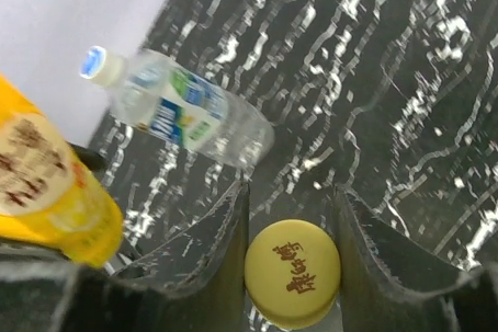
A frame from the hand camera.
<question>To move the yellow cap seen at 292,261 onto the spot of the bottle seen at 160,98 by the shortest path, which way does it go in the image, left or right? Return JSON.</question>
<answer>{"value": "left"}</answer>
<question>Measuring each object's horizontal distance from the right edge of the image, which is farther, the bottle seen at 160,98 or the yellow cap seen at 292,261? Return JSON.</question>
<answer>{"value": "the bottle"}</answer>
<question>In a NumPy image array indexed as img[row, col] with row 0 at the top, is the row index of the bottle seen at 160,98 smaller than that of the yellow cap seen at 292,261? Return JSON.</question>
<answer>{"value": "yes"}</answer>
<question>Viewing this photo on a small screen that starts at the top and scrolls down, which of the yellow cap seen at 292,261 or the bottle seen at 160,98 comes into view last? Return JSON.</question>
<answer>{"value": "the yellow cap"}</answer>
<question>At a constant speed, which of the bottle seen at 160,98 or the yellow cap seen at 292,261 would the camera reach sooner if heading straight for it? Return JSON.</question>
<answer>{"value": "the yellow cap"}</answer>
